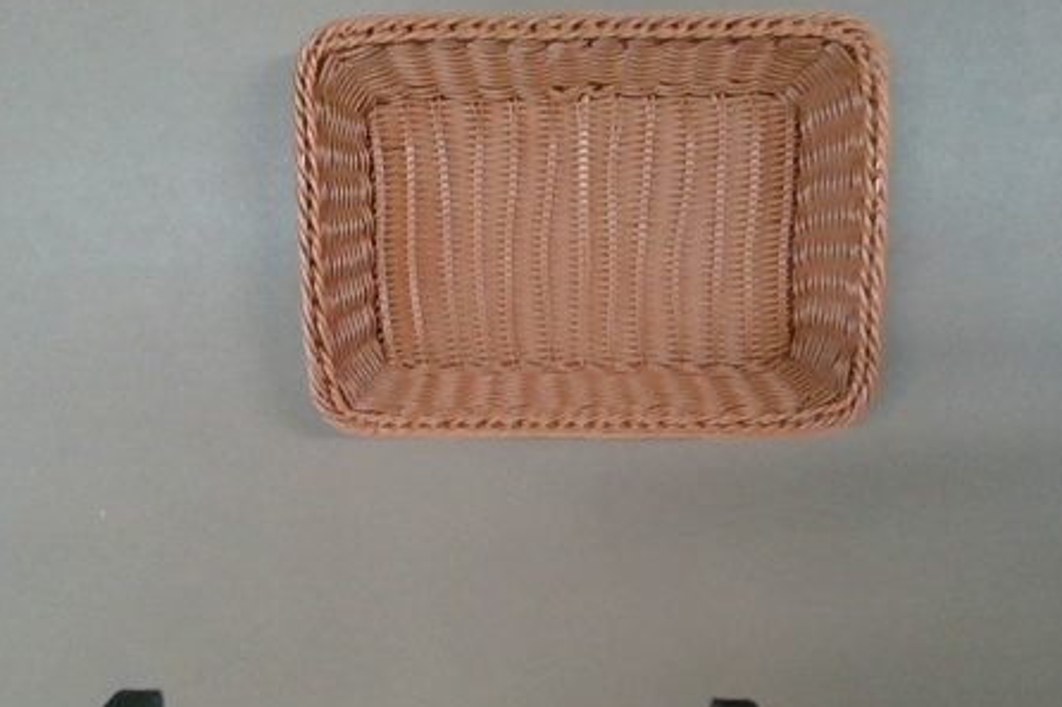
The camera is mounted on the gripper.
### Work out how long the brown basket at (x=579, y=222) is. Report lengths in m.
Approximately 0.344 meters.

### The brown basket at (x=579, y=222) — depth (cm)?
Depth: 60.7 centimeters.

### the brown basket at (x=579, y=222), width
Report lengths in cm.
24.5 centimeters wide.

